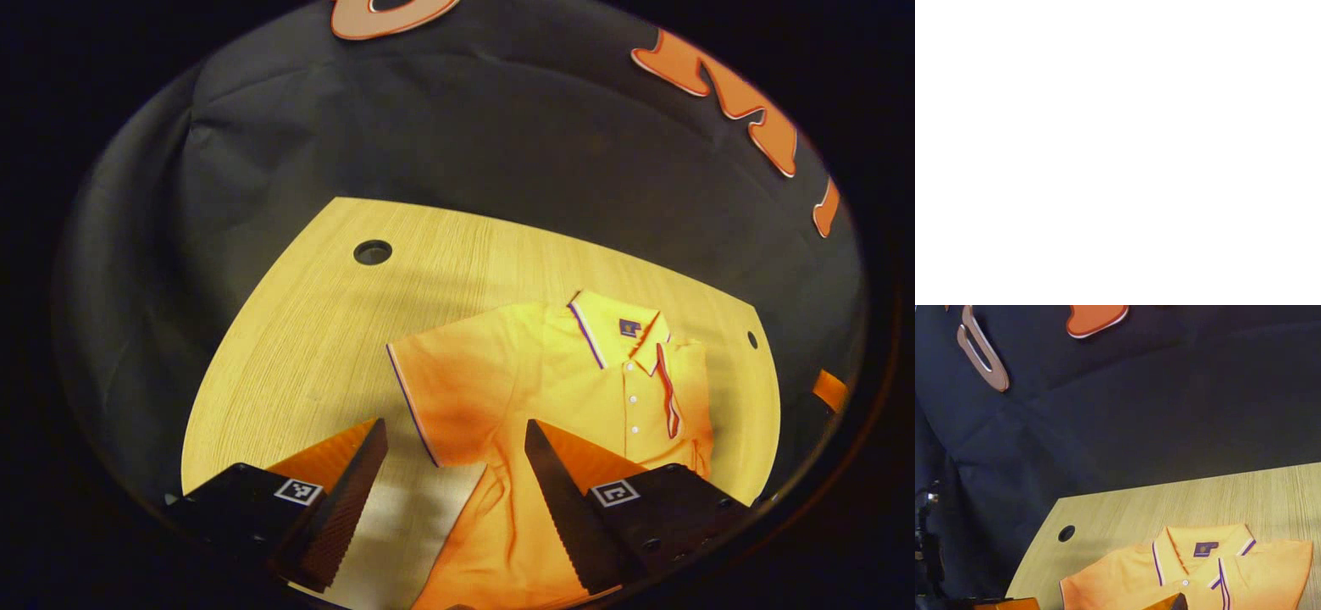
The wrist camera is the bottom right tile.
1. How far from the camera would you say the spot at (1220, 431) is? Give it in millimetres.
455 mm
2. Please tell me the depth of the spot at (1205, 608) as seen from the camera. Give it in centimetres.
30 cm
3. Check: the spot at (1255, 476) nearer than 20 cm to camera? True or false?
false
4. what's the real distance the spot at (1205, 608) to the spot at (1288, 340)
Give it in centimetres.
43 cm
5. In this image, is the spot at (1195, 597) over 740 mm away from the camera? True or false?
false
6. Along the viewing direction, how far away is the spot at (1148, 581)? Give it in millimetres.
397 mm
